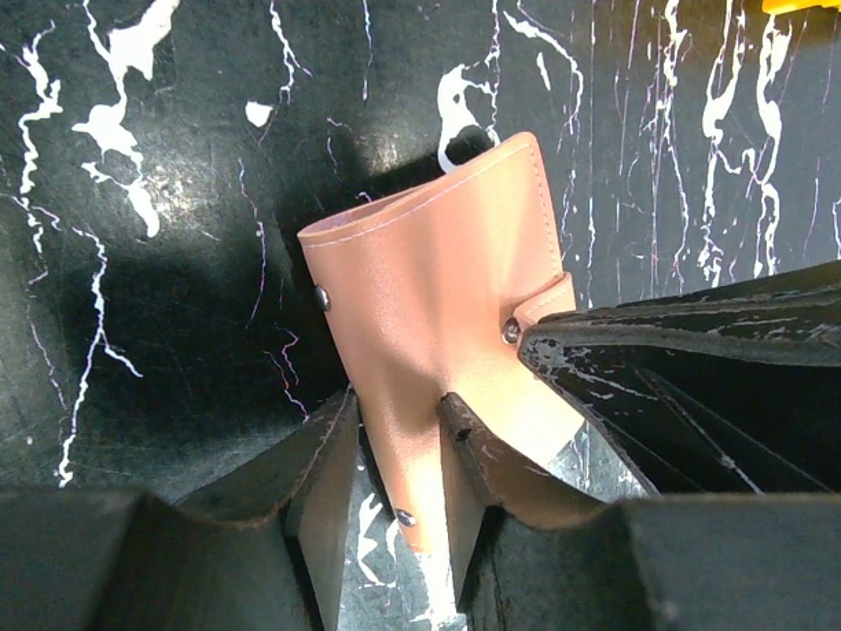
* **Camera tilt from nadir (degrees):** 37
